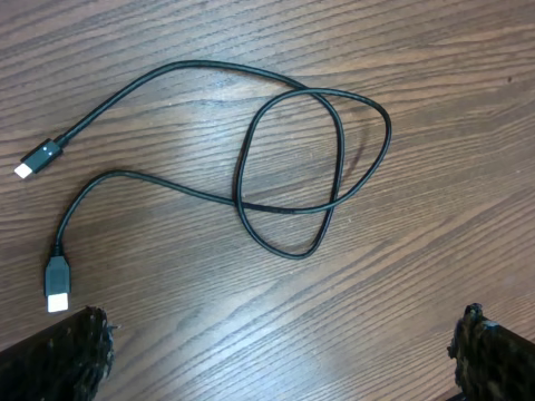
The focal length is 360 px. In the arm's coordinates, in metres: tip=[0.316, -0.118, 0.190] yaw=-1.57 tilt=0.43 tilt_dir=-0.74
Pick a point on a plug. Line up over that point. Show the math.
Plug: pixel (58, 267)
Where the gripper would land: (209, 207)
Offset right in the picture ≈ -0.105 m
Offset up in the picture ≈ -0.037 m
Picture right, in the arm's axes = (cos(yaw), sin(yaw)) = (cos(-1.57), sin(-1.57)) = (0.001, -1.000)
Picture up, in the arm's axes = (-sin(yaw), cos(yaw)) = (1.000, 0.001)
Move = offset right * picture right + offset up * picture up = -0.105 * (0.001, -1.000) + (-0.037) * (1.000, 0.001) = (-0.037, 0.105) m
Target = tip + move = (0.316, -0.118) + (-0.037, 0.105) = (0.279, -0.013) m
Length of the move = sqrt((-0.037)^2 + 0.105^2) = 0.111 m
Lined up before the move (within 0.02 m)? 0.111 >= 0.02, so no
